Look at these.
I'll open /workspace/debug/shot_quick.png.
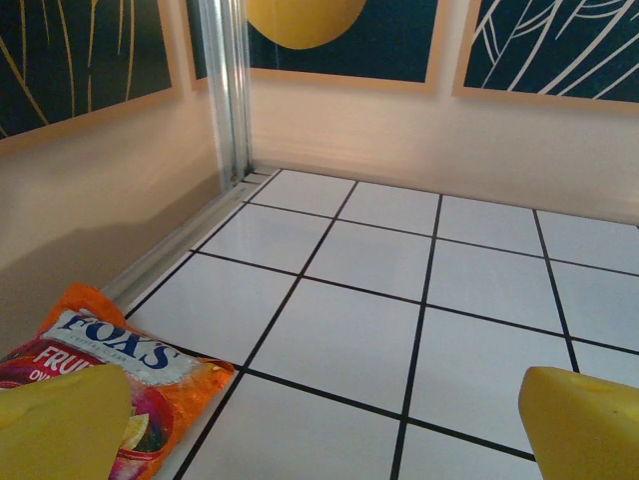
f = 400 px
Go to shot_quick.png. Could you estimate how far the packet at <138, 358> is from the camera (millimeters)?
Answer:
208 mm
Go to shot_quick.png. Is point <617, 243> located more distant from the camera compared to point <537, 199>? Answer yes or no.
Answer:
no
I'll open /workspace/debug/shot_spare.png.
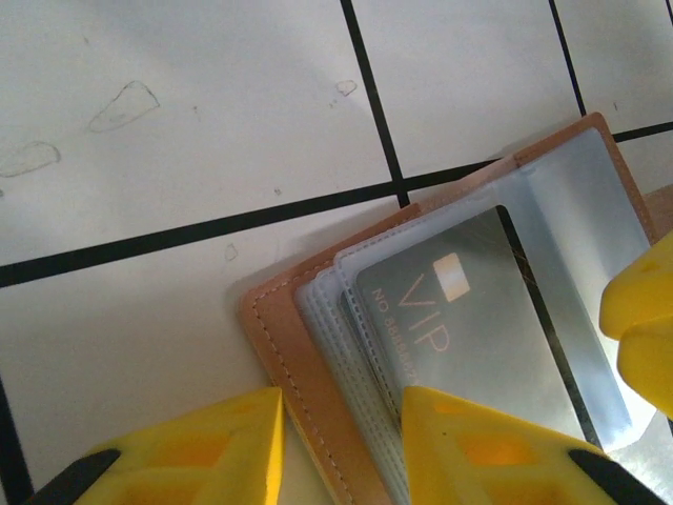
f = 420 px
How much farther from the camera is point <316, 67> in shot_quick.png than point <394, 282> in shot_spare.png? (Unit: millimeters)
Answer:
364 mm
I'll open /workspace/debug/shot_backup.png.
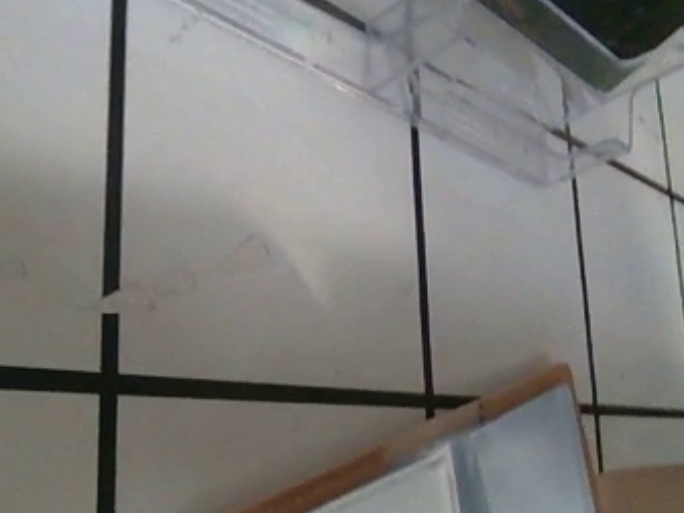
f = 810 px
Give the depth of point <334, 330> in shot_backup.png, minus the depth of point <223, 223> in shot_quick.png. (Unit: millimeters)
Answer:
-200 mm
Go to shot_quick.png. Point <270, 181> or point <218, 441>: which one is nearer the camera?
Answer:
point <218, 441>
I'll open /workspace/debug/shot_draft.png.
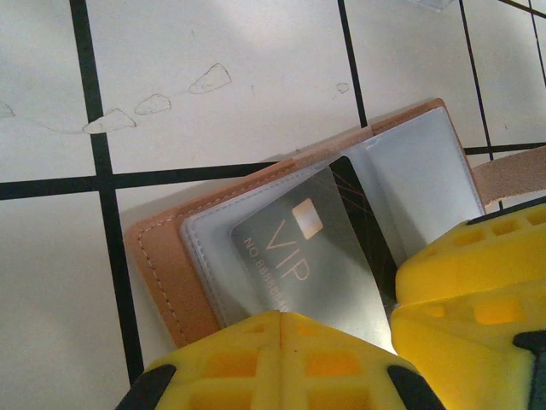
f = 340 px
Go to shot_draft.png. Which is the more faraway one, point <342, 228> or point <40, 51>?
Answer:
point <342, 228>
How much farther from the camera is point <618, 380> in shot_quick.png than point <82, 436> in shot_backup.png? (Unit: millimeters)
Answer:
106 mm
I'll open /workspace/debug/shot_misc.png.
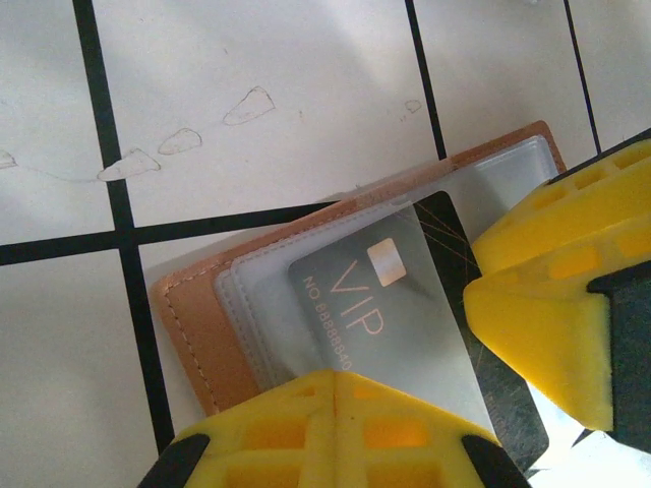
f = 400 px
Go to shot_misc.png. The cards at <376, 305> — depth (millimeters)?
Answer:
105 mm
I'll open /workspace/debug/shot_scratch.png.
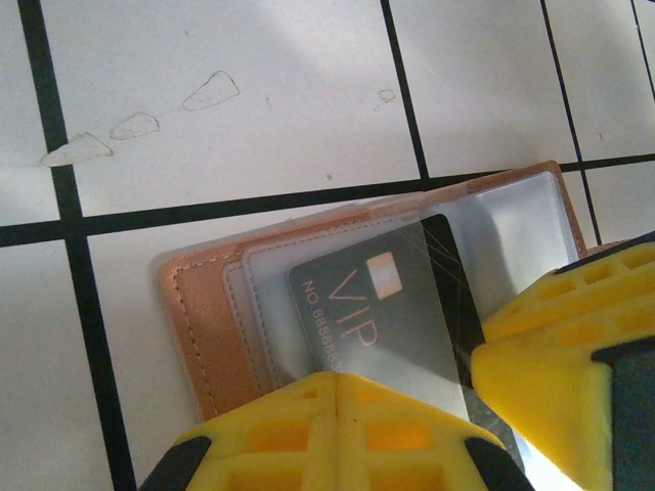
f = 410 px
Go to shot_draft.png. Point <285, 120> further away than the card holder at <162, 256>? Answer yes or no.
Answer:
yes
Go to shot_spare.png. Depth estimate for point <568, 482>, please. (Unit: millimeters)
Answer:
57 mm
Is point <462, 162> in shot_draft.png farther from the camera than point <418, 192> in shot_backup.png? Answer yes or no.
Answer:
no
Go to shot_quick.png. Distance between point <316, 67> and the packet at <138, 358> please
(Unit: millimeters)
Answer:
384 mm
